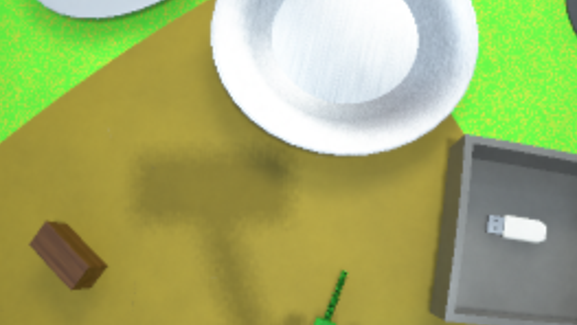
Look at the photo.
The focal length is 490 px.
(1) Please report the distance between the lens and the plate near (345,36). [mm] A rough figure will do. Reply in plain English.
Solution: The z-distance from the camera to the plate near (345,36) is 352 mm.
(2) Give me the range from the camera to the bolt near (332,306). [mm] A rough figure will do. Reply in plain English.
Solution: In this image, the depth of the bolt near (332,306) is roughly 311 mm.
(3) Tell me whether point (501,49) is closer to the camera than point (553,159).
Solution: no
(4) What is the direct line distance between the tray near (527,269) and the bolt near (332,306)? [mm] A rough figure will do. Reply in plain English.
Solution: The estimated distance from the bolt near (332,306) to the tray near (527,269) is 141 mm.
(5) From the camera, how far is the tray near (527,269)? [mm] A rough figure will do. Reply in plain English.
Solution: The distance from the camera to the tray near (527,269) is 312 mm.
